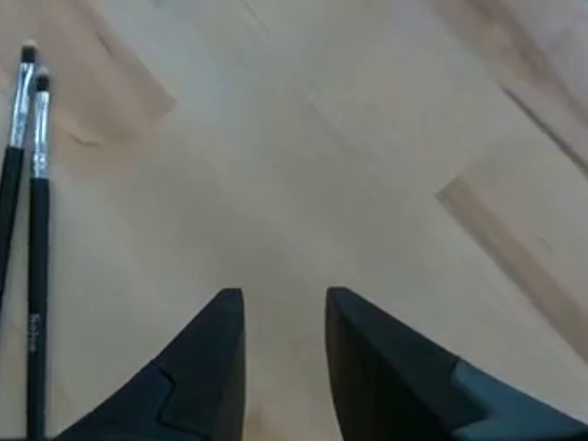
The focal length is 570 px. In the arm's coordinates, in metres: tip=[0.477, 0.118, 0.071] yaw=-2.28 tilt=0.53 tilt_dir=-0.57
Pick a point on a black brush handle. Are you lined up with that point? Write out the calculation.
Black brush handle: pixel (11, 160)
Going straight down, the gripper lands at: (293, 317)
Gap right in the image ≈ -0.093 m
Gap up in the image ≈ 0.052 m
Image right, in the arm's axes = (cos(yaw), sin(yaw)) = (cos(-2.28), sin(-2.28)) = (-0.651, -0.759)
Image up, in the arm's axes = (-sin(yaw), cos(yaw)) = (0.759, -0.651)
Move = gap right · image right + gap up · image up = -0.093 · (-0.651, -0.759) + 0.052 · (0.759, -0.651) = (0.100, 0.037) m
New position = tip + move = (0.477, 0.118) + (0.100, 0.037) = (0.577, 0.155) m
Length of the move = √(0.100² + 0.037²) = 0.107 m
Lined up (within 0.02 m)? 0.107 ≥ 0.02, so no
